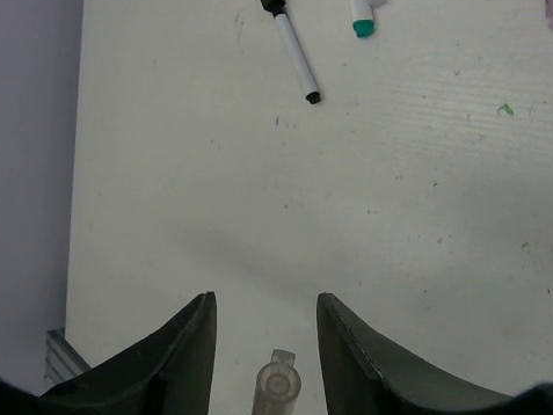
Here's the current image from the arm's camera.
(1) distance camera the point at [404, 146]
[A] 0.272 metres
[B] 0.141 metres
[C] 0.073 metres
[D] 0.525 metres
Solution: [A]
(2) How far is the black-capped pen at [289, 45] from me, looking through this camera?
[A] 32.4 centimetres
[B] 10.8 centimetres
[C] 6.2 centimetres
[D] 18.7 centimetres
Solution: [A]
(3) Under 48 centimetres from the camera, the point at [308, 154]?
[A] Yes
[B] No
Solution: [A]
